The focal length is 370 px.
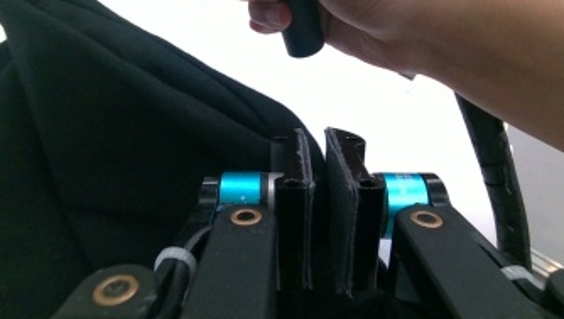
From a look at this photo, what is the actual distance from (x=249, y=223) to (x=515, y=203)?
188 mm

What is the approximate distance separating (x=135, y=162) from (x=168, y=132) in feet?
0.06

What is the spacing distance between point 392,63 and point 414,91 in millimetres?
235

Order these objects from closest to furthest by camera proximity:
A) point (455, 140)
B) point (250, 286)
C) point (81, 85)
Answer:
1. point (250, 286)
2. point (81, 85)
3. point (455, 140)

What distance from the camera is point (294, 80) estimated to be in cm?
37.4

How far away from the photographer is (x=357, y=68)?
1.379 feet

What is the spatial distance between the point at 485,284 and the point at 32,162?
0.17 m

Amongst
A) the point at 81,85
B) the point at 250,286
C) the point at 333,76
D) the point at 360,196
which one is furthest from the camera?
the point at 333,76

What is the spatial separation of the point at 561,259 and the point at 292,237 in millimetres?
307

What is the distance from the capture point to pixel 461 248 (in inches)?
2.53

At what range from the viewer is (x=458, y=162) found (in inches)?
13.45

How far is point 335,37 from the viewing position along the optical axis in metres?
0.21

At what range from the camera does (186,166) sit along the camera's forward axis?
0.470 feet

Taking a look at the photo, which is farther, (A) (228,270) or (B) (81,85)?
(B) (81,85)

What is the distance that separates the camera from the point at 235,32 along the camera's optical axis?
414 mm

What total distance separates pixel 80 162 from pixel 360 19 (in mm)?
139

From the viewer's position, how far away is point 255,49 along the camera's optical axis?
0.40m

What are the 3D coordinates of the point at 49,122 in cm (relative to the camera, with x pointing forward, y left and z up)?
(13.9, 9.0, 1.4)

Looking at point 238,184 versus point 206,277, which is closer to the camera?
point 206,277

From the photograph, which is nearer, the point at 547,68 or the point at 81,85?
the point at 81,85

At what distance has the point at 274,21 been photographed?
197 millimetres

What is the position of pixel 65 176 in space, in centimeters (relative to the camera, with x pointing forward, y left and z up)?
(14.5, 8.6, -0.7)

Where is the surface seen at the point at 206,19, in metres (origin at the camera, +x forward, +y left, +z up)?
(0.419, 0.088, 0.163)
